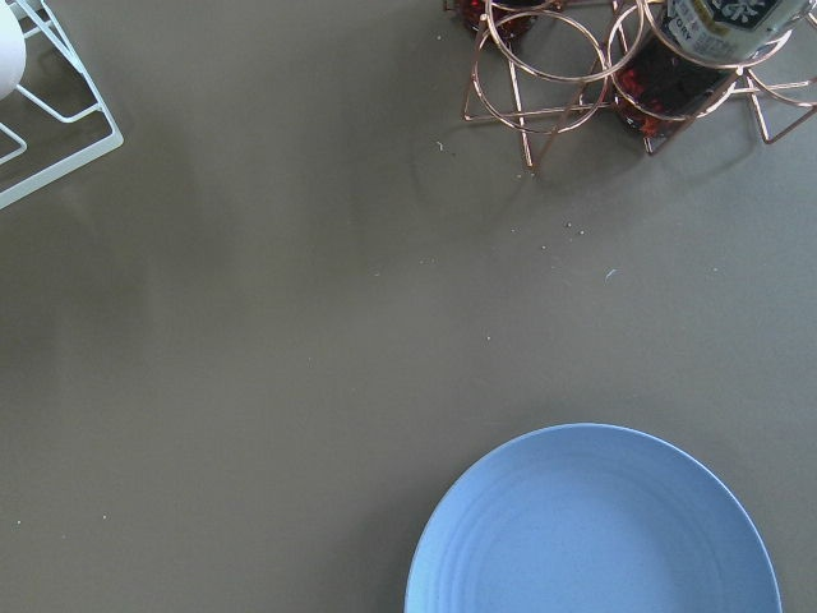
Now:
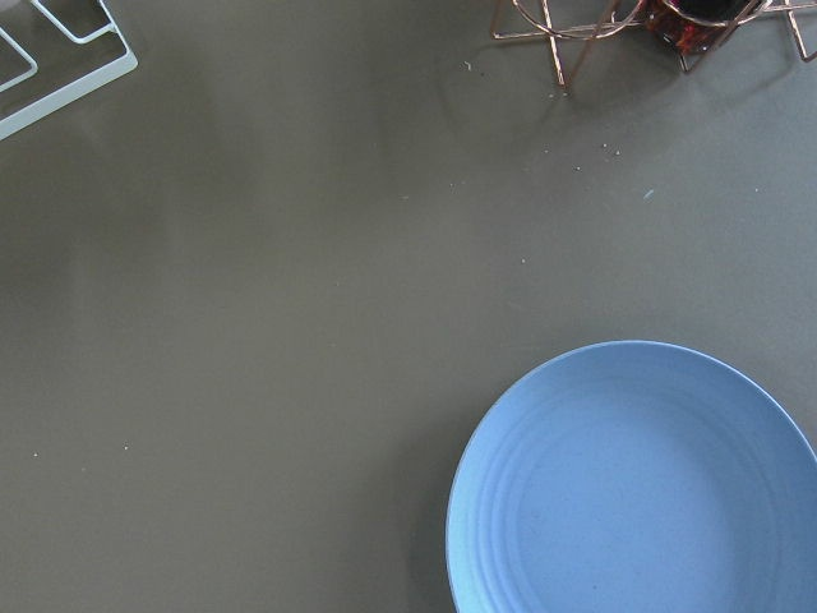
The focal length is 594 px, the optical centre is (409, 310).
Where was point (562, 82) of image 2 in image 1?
[530, 163]
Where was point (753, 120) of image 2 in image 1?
[715, 201]
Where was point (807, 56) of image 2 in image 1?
[769, 139]
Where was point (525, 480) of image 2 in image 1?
[484, 554]
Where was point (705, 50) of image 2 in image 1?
[669, 134]
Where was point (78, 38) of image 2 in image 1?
[66, 118]
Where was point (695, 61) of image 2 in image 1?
[659, 144]
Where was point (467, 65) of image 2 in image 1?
[440, 146]
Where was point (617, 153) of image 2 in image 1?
[581, 233]
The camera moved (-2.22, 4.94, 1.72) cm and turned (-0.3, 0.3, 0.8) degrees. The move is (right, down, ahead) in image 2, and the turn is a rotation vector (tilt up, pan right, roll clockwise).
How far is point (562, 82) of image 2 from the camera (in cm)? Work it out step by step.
Same point in image 1: (530, 163)
Lens distortion: small
With the camera's turn undone = (530, 163) rotated by (0.3, -0.3, -0.8) degrees = (525, 158)
Parallax in y = 158 - 82 = 76 px
Pixels from centre = 158 - 310 = -152 px
Depth = (focal length * move down - pixels from centre * move ahead) / parallax = (594 * 4.94 - (-152) * 1.72) / 76 = (2934.36 - (-261.44)) / 76 = 3195.8 / 76 = 42.1 cm
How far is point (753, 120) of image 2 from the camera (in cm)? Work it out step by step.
Same point in image 1: (715, 201)
Lens distortion: small
With the camera's turn undone = (715, 201) rotated by (0.3, -0.3, -0.8) degrees = (710, 194)
Parallax in y = 194 - 120 = 74 px
Pixels from centre = 194 - 310 = -116 px
Depth = (focal length * move down - pixels from centre * move ahead) / parallax = (594 * 4.94 - (-116) * 1.72) / 74 = (2934.36 - (-199.52)) / 74 = 3133.88 / 74 = 42.3 cm
